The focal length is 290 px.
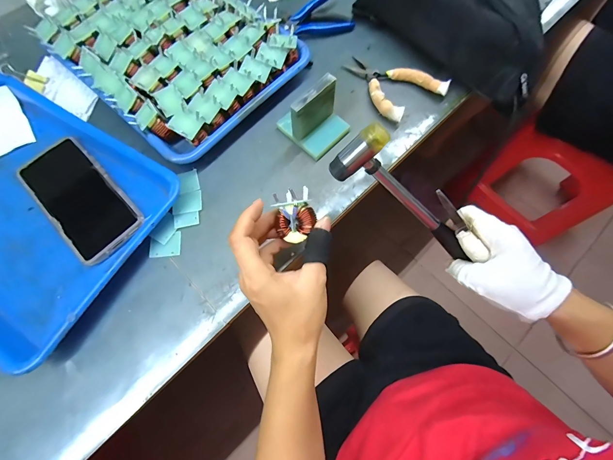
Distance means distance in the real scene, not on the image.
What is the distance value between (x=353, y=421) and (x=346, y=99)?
442mm

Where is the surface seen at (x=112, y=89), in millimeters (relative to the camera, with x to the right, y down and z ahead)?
(-249, -181, 371)

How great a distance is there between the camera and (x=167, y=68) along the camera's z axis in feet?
1.218

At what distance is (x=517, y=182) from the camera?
120.3cm

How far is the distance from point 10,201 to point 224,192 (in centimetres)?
26.6

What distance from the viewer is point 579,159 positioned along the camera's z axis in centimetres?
75.7

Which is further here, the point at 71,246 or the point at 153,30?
the point at 153,30

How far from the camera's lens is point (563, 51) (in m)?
0.677

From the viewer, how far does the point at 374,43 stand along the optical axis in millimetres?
439

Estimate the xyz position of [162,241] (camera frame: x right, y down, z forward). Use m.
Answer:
(-0.169, 0.013, 0.338)

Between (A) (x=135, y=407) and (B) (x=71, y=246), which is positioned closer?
(A) (x=135, y=407)

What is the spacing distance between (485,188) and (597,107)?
14.03 inches

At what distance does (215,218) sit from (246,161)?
8.4 centimetres

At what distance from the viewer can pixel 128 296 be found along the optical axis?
0.322 meters

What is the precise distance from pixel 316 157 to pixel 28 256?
0.360 m

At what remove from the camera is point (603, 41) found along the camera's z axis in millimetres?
641

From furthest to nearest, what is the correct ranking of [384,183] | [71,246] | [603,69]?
1. [603,69]
2. [71,246]
3. [384,183]

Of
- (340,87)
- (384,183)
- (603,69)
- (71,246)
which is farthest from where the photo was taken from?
(603,69)

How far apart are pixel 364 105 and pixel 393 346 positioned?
1.204ft

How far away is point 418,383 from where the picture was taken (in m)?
0.367

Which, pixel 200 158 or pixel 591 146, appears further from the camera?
pixel 591 146

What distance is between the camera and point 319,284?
25.2 cm

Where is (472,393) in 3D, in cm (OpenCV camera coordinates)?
(18.8, 18.5, 32.6)
